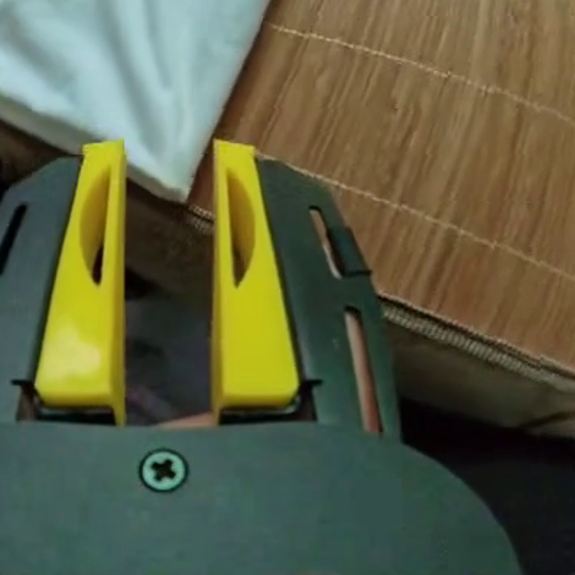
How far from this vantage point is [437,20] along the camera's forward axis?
19.4 centimetres

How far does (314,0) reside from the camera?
8.01 inches

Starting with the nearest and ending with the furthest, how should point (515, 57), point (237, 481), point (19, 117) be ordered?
point (237, 481), point (515, 57), point (19, 117)

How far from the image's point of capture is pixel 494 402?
22.2 centimetres

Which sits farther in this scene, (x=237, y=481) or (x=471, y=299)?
(x=471, y=299)

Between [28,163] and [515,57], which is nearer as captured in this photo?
[515,57]

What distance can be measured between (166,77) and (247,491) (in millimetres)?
229

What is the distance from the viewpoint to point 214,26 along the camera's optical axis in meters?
0.205

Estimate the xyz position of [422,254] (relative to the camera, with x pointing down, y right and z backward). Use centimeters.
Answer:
(-1.3, 6.8, -20.4)

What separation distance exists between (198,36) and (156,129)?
0.215ft

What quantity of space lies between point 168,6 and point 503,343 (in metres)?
0.279

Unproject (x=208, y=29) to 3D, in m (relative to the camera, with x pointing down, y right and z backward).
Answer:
(-0.154, -0.042, -0.206)

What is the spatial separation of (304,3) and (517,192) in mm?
164

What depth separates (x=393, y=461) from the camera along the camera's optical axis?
0.061 metres

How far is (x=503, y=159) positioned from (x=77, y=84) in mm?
266

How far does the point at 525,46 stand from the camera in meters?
0.188

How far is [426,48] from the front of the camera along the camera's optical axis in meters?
0.196

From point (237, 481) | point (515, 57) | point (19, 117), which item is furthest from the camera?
point (19, 117)

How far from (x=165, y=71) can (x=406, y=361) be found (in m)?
0.222

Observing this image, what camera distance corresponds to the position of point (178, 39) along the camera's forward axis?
0.209m

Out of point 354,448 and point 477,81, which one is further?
point 477,81

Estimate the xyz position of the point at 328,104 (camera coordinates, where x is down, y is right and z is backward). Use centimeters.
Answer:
(-9.7, 2.6, -20.7)

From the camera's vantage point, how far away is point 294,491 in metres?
0.056
